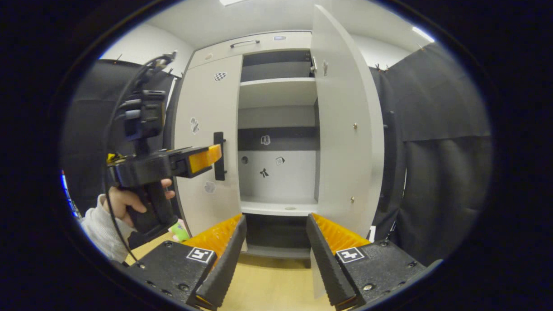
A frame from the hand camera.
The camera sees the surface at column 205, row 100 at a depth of forty centimetres.
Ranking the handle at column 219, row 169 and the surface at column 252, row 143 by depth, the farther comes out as the surface at column 252, row 143.
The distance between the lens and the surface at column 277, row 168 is sixty-four centimetres.
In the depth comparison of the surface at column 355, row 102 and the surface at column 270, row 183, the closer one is the surface at column 355, row 102.
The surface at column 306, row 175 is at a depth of sixty-two centimetres.
